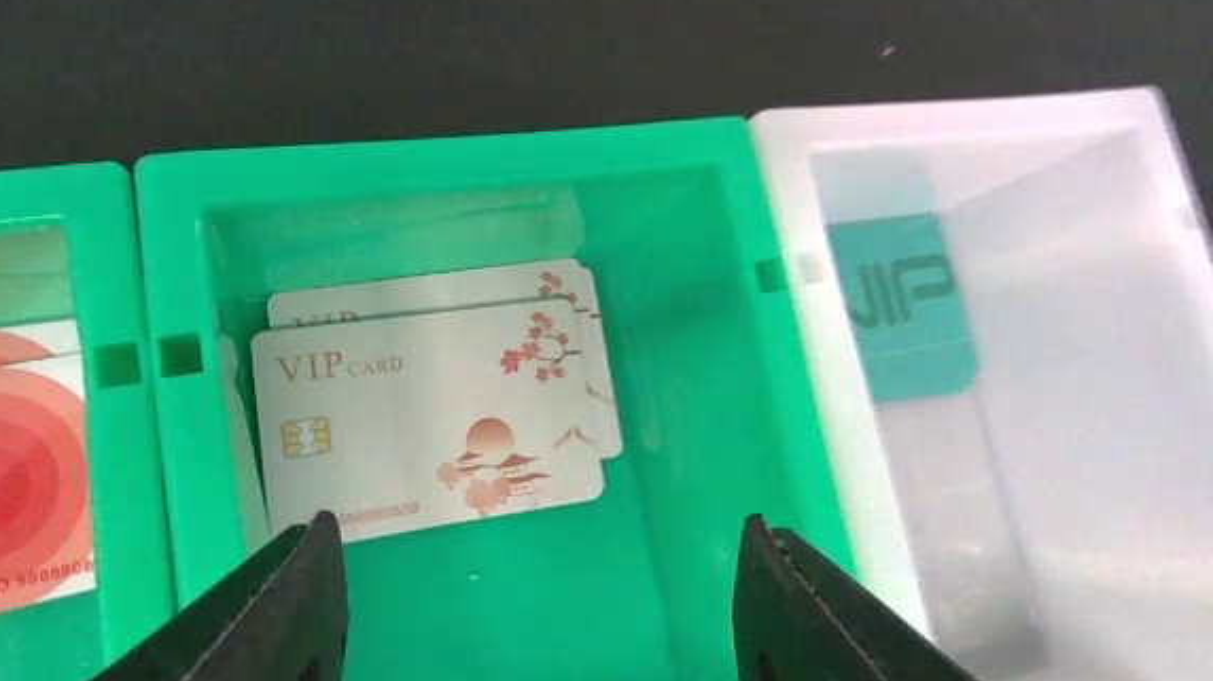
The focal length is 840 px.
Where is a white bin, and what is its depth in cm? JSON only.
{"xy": [1012, 351], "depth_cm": 25.4}
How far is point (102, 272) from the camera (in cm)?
13.6
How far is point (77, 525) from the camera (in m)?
0.189
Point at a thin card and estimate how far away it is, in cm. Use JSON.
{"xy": [410, 423], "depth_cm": 21.4}
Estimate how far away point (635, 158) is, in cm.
16.8
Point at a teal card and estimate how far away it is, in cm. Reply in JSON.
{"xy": [895, 270], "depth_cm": 26.5}
